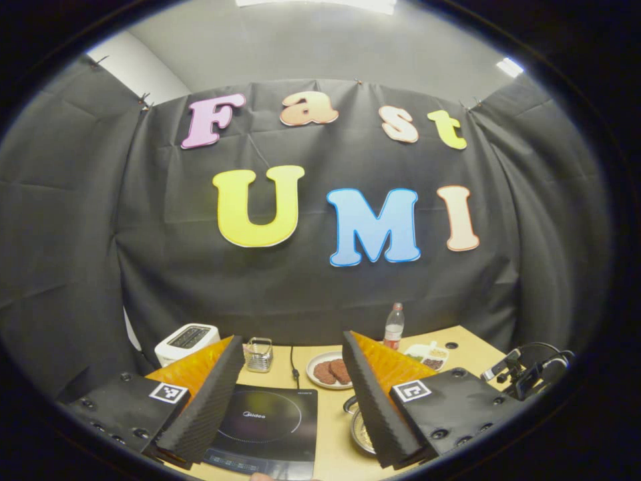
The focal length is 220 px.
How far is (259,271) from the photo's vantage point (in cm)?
72.7

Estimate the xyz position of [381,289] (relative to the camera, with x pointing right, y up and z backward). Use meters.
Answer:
(0.240, -0.211, -0.780)

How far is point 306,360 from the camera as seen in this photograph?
2.132 ft

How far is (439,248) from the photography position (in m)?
0.790

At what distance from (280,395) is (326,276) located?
481mm

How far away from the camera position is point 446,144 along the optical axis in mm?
794

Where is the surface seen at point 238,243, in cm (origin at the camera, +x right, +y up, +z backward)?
(-29.1, -1.2, -71.6)

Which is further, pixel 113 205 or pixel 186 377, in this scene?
pixel 113 205

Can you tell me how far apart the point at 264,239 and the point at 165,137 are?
75.6 centimetres

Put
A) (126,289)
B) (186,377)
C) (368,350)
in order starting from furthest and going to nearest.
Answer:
1. (126,289)
2. (368,350)
3. (186,377)

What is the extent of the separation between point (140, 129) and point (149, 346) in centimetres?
128.2

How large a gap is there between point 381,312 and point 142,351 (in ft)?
3.918

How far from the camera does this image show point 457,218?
2.617 feet

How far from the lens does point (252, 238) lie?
2.373 feet

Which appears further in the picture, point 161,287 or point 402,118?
point 402,118

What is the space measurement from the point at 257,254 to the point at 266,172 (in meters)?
0.342

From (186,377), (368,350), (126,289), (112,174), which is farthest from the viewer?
(126,289)

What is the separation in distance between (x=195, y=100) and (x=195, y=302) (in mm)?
1118

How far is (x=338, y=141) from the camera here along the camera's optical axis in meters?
0.759

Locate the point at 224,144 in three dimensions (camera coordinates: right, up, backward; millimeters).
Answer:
(-370, 445, -716)

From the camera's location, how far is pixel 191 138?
719mm

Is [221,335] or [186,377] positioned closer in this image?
[186,377]

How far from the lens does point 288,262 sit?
29.06 inches
